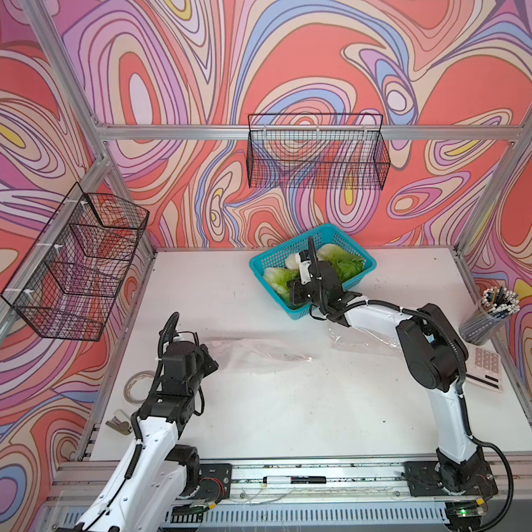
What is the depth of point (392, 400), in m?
0.871
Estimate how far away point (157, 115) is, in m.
0.891
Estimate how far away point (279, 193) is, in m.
1.089
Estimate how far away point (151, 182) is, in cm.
104.0
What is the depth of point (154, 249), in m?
1.246
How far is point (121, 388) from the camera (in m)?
0.877
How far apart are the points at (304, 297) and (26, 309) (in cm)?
60.3
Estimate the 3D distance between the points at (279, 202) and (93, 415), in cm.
84.4
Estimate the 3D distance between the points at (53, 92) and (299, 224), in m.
0.763
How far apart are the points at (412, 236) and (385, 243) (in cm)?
9.9
